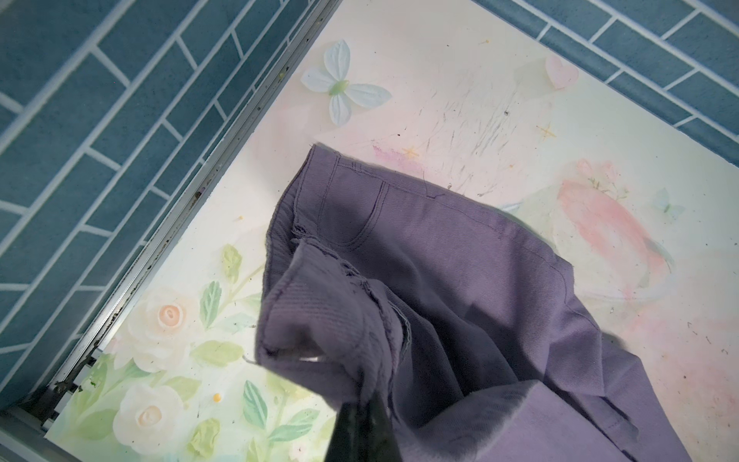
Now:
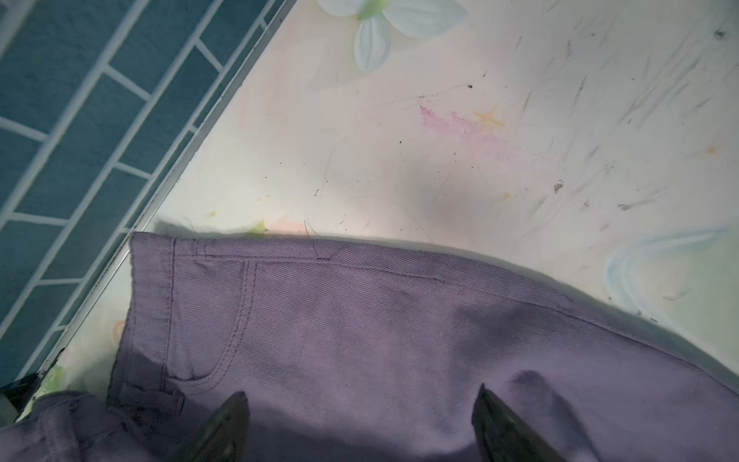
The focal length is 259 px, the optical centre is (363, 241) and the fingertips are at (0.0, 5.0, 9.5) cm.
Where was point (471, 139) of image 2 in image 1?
[403, 163]
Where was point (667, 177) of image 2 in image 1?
[496, 179]
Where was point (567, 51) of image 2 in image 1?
[443, 118]
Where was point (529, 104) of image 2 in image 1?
[430, 144]
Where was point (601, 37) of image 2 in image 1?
[458, 112]
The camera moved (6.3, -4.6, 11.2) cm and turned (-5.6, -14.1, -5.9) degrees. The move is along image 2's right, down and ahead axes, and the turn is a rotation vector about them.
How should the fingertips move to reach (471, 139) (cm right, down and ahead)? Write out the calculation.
In image 1: (403, 163)
Lens distortion: small, but non-square pixels can throw off triangulation
Depth by eye ≈ 18.9 cm
Right of the camera ≈ 7.9 cm
Down from the camera ≈ -7.0 cm
From the fingertips = (right, down, depth) - fingertips = (7.9, -7.0, 18.9) - (0.0, 5.0, 9.5) = (7.9, -12.0, 9.4) cm
Between the fingers? no
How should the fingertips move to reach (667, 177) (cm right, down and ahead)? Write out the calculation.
In image 1: (496, 179)
Lens distortion: small
Corrected for the turn = (496, 179) rotated by (5.6, 14.1, 5.9) degrees = (605, 158)
Disparity in x = 605 - 667 = -62 px
Pixels from centre = 605 - 363 = 242 px
Depth = (focal length · move right - pixels from centre · move ahead) / disparity = (259 · 6.3 - 242 · 11.2) / (-62) = (1631.7 - 2710.4) / (-62) = -1078.7 / (-62) = 17.4 cm
Right of the camera ≈ 20.5 cm
Down from the camera ≈ -4.1 cm
From the fingertips = (right, down, depth) - fingertips = (20.5, -4.1, 17.4) - (0.0, 5.0, 9.5) = (20.5, -9.1, 7.9) cm
Between the fingers? no
